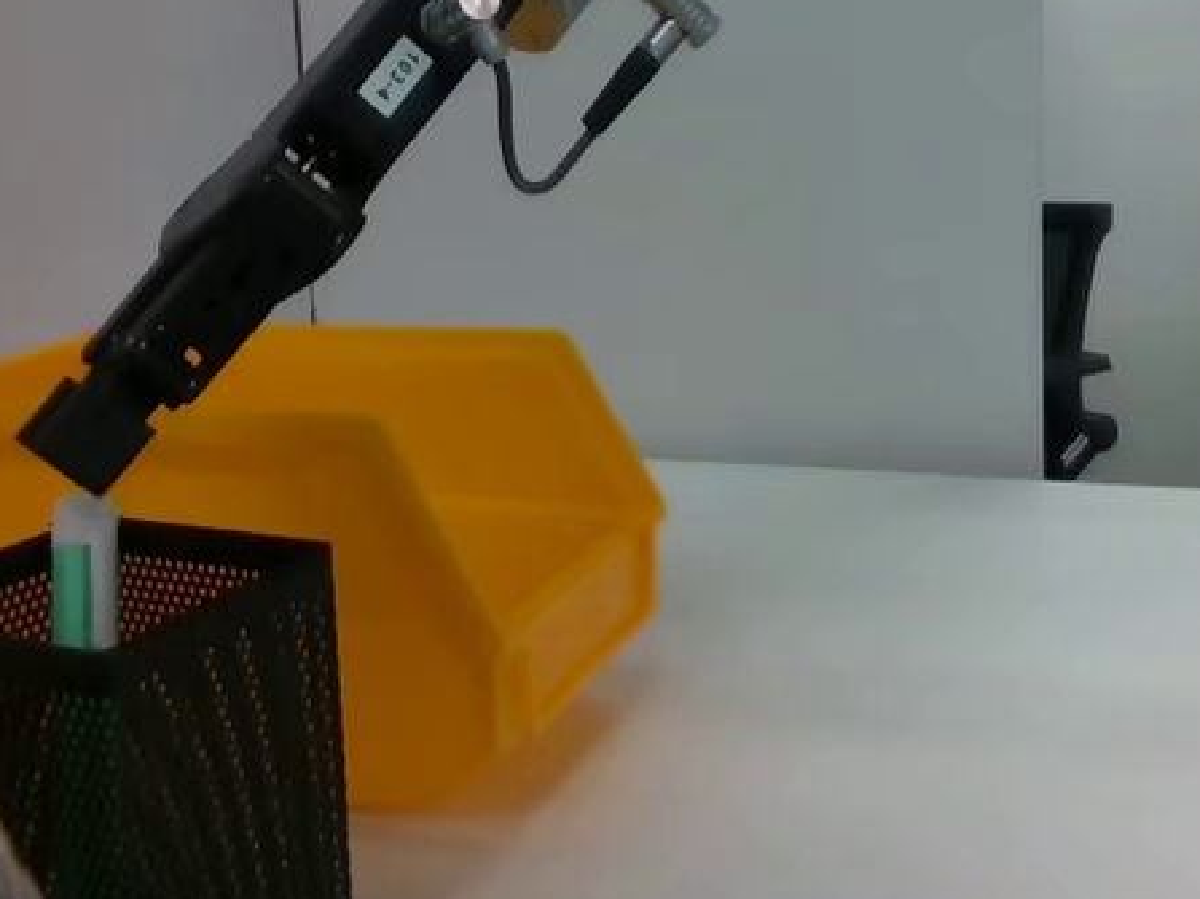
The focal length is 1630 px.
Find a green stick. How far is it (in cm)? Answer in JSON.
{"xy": [76, 580], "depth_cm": 35.9}
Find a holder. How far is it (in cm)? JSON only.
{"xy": [143, 739], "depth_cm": 31.1}
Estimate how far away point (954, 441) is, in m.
0.842
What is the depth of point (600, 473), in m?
0.561
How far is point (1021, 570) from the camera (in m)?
0.662
